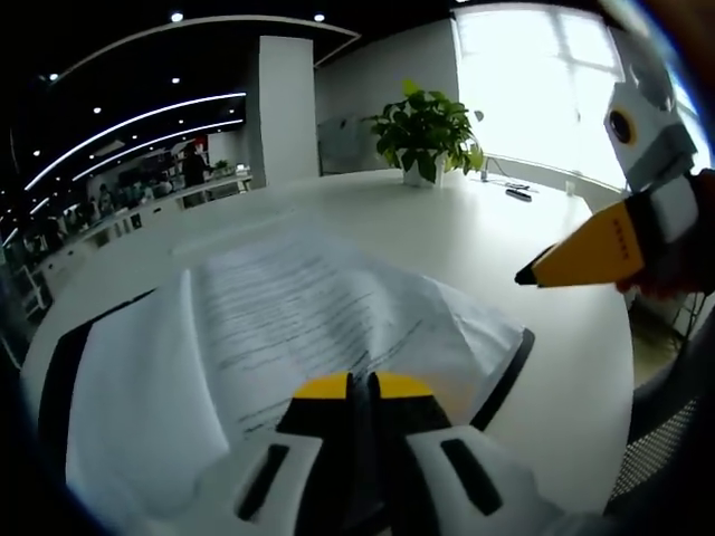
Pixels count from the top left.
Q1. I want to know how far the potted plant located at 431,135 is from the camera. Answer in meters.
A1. 0.526

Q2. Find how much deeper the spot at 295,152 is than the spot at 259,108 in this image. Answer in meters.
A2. 0.503

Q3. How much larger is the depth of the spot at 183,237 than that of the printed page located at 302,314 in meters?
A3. 0.238

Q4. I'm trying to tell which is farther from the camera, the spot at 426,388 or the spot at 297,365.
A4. spot at 297,365

